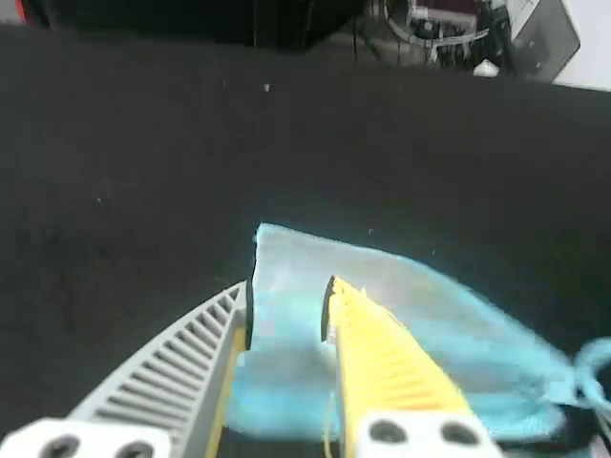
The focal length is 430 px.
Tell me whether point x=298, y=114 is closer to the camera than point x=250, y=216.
No.
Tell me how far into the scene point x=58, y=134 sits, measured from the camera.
~0.401 m.
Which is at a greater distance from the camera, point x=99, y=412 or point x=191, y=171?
Point x=191, y=171.
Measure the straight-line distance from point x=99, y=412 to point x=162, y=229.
~0.288 m.
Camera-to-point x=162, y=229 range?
~0.358 m.
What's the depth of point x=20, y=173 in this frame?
~0.377 m.
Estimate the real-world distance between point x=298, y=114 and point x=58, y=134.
~0.225 m.
